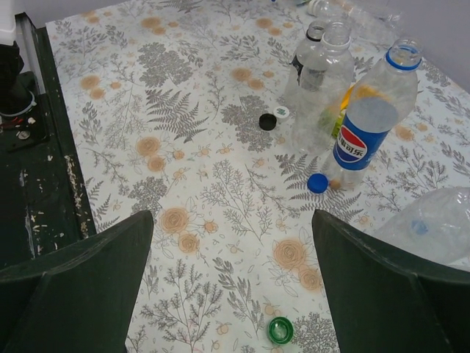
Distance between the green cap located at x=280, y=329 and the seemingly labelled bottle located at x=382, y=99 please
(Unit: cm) 28.4cm
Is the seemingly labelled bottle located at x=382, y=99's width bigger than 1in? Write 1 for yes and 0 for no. 1
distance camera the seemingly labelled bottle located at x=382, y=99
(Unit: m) 0.288m
